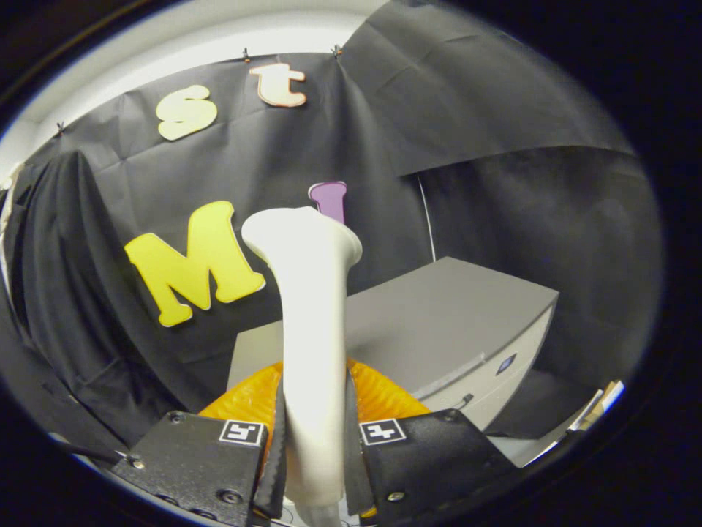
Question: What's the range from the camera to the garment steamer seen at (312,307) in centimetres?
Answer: Looks like 13.0 cm.

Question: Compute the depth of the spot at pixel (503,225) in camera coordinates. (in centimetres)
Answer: Estimated at 52.9 cm.

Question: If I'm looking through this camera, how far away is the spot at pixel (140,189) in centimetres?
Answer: Maybe 41.4 cm.

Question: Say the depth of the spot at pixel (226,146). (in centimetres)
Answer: I'd say 53.9 cm.

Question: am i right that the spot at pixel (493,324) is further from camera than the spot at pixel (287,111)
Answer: No.

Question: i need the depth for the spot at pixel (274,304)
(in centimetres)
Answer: 67.8 cm.

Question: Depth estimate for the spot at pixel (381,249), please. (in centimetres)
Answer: Depth: 86.9 cm.

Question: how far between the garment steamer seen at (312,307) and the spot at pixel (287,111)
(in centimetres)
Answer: 78.3 cm

